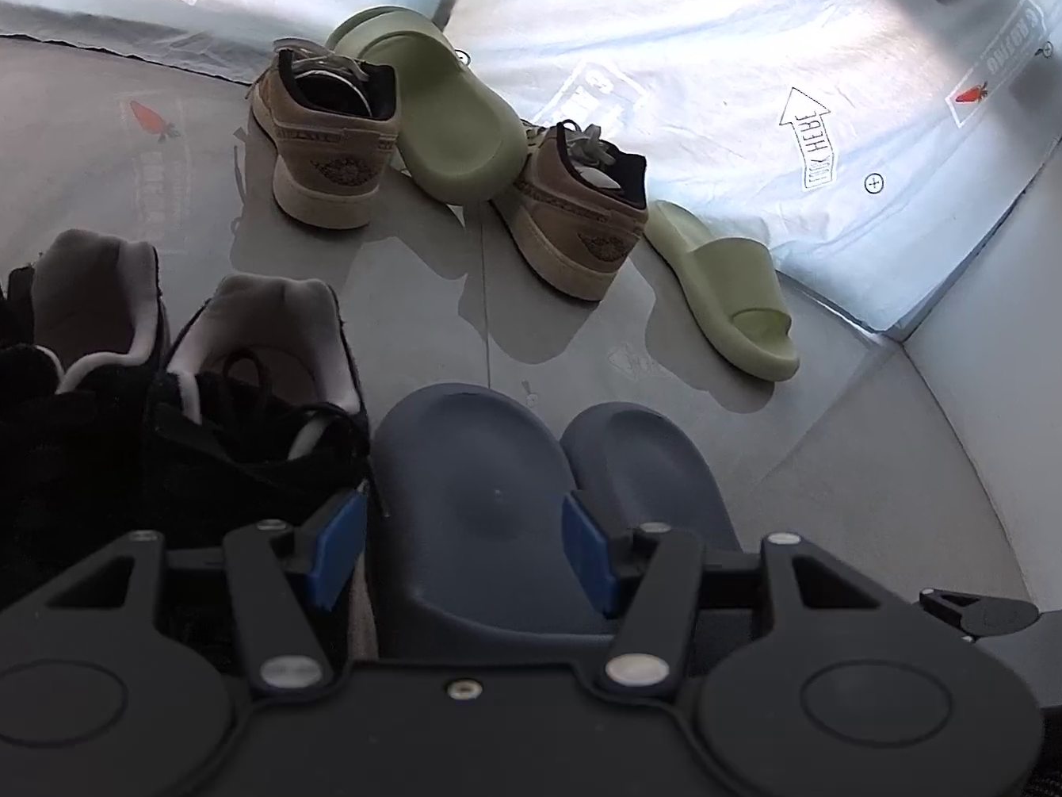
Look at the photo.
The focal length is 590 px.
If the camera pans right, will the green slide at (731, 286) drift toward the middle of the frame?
yes
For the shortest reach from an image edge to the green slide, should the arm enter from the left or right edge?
right
